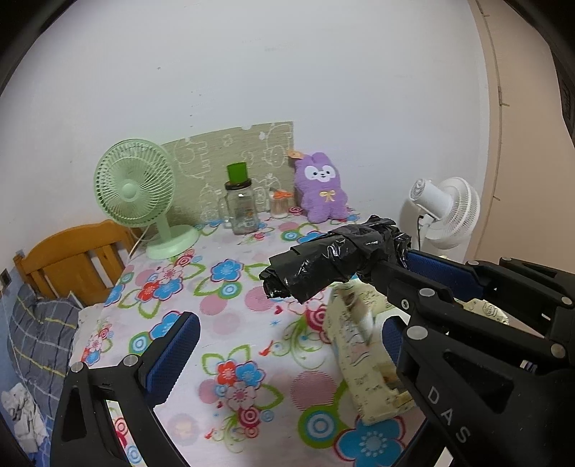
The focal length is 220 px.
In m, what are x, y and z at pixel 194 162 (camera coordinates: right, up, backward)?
(-0.285, 0.266, -0.583)

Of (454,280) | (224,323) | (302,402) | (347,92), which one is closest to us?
(454,280)

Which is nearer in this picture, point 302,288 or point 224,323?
point 302,288

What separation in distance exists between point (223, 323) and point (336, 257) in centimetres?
28.3

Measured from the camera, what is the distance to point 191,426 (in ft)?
0.62

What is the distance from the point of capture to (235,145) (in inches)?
23.15

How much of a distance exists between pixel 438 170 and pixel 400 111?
33.6cm

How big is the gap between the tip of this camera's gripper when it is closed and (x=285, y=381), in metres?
0.17

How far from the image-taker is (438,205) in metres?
0.63

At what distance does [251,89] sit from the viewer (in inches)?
19.88

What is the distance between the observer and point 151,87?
1.365 ft

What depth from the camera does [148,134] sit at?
0.49m

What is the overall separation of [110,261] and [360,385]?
866mm

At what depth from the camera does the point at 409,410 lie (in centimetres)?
18.4

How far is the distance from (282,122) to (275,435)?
0.71 meters

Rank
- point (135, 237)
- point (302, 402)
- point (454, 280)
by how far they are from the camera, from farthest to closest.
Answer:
point (135, 237), point (302, 402), point (454, 280)

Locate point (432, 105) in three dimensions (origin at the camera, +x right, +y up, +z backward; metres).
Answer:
(0.575, 0.585, -0.606)

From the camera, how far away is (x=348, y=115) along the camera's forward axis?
0.60 meters

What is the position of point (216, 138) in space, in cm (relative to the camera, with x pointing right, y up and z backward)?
(-21.6, 33.0, -56.2)

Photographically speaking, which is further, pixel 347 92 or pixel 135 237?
pixel 135 237

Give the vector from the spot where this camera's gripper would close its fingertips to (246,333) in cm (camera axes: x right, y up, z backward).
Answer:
(-6.7, -9.1, -18.7)

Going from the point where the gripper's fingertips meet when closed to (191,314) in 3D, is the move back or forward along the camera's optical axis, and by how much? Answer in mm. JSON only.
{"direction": "back", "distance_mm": 28}

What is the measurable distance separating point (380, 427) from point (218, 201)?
689 millimetres

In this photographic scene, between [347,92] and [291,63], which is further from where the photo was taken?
[347,92]

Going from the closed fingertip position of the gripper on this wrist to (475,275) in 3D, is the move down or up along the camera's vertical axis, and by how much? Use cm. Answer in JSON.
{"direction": "up", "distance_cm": 2.3}

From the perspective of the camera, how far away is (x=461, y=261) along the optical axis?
107.4cm

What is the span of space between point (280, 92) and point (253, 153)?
0.684 ft
